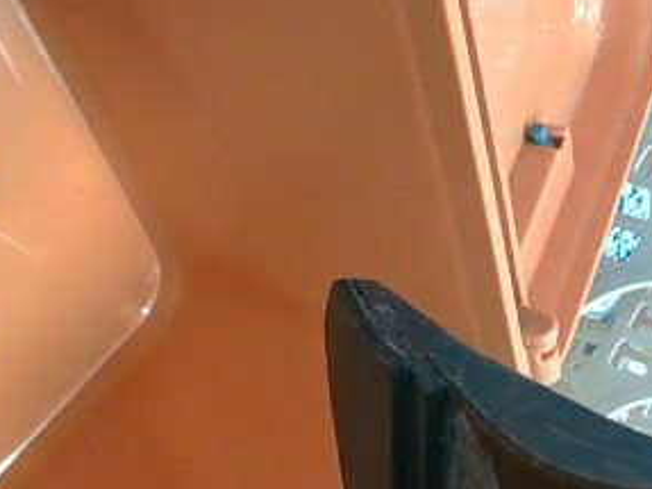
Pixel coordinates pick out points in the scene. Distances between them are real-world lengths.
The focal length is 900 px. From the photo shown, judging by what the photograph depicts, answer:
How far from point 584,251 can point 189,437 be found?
0.119 meters

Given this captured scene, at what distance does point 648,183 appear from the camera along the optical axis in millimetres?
358

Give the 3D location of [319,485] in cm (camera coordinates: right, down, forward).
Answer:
(-0.2, 6.0, 23.1)

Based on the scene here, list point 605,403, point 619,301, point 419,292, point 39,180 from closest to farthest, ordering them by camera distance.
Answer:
point 419,292 → point 39,180 → point 605,403 → point 619,301

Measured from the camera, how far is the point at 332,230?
21.7 centimetres

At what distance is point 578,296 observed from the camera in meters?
0.239

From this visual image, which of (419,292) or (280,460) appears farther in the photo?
(280,460)

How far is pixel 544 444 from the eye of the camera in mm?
80

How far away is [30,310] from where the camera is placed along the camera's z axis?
24.8 centimetres

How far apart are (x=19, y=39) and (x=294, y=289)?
0.332 feet

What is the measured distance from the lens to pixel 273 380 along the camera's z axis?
0.834 feet

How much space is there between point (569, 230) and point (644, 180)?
11.8 cm

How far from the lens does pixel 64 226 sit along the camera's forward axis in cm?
24.9

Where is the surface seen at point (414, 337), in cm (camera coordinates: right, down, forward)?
(1.1, 1.1, 11.5)

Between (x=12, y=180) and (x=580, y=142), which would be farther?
(x=580, y=142)

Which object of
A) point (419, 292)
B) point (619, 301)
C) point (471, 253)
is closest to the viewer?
point (471, 253)

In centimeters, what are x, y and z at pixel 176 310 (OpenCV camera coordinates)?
(-4.8, 2.1, 28.1)

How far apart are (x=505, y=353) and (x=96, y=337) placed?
0.127 m

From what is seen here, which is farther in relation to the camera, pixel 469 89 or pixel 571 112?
pixel 571 112

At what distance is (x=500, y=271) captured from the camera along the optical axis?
19.4cm

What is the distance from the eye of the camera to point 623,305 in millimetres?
422

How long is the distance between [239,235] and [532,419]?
0.544 ft
